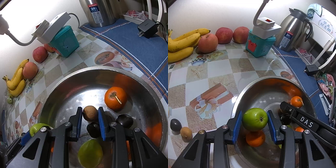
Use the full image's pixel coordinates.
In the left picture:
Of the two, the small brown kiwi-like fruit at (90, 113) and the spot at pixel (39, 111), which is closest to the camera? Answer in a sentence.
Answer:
Of the small brown kiwi-like fruit at (90, 113) and the spot at pixel (39, 111), nearest the camera position is the small brown kiwi-like fruit at (90, 113).
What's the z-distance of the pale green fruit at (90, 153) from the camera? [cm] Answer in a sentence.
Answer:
The camera is separated from the pale green fruit at (90, 153) by 7.8cm.
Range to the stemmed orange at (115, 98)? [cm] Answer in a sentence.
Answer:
From the lens, the stemmed orange at (115, 98) is about 10.2cm away.
